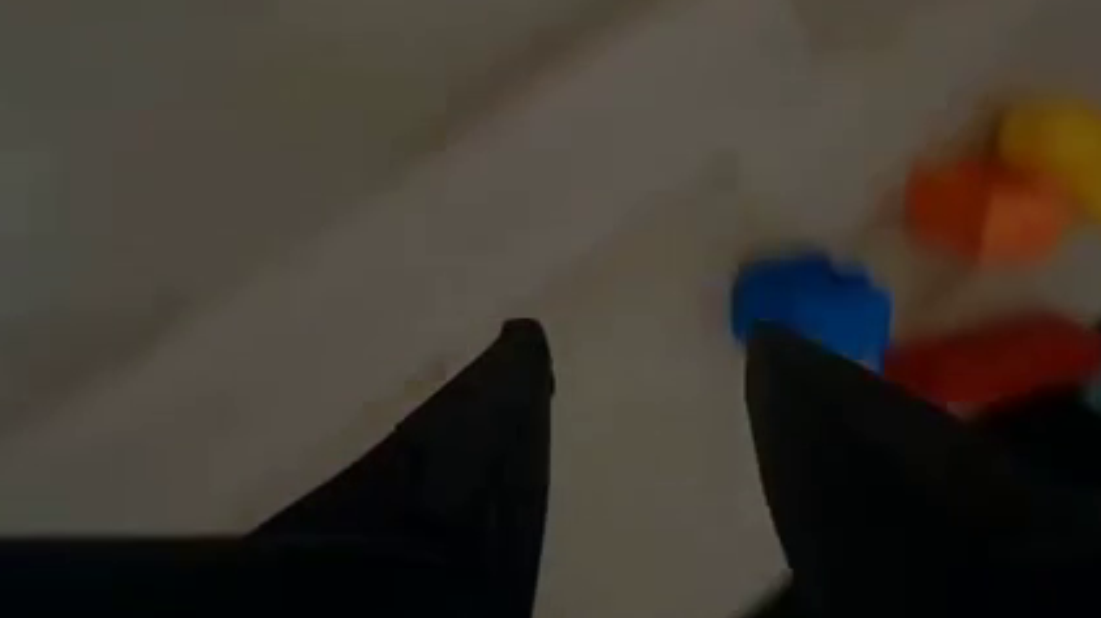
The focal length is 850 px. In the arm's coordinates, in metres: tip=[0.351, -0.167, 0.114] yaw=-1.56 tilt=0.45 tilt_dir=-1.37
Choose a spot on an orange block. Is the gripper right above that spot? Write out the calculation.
Orange block: pixel (992, 215)
Where the gripper would land: (425, 179)
Gap right in the picture: about 0.153 m
Gap up in the picture: about -0.018 m
Picture right, in the arm's axes = (cos(yaw), sin(yaw)) = (cos(-1.56), sin(-1.56)) = (0.011, -1.000)
Picture up, in the arm's axes = (-sin(yaw), cos(yaw)) = (1.000, 0.011)
Move = gap right * picture right + gap up * picture up = 0.153 * (0.011, -1.000) + (-0.018) * (1.000, 0.011) = (-0.016, -0.153) m
Target = tip + move = (0.351, -0.167) + (-0.016, -0.153) = (0.335, -0.320) m
Length of the move = sqrt((-0.016)^2 + (-0.153)^2) = 0.154 m
Lined up (within 0.02 m)? 0.154 >= 0.02, so no
